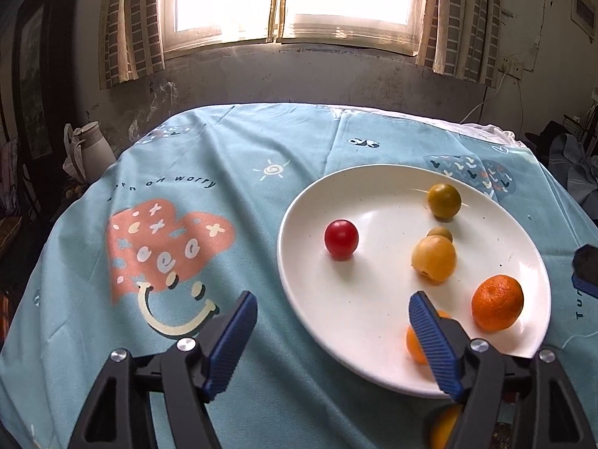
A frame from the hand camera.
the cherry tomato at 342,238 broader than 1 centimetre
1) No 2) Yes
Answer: 2) Yes
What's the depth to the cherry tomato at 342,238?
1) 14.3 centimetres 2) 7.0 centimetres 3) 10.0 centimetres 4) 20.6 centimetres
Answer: 4) 20.6 centimetres
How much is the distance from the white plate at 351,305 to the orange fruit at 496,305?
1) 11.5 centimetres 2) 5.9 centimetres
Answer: 1) 11.5 centimetres
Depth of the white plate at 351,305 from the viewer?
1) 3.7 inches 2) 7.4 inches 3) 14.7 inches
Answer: 2) 7.4 inches
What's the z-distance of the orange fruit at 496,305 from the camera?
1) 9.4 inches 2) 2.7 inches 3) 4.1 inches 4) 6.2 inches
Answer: 4) 6.2 inches
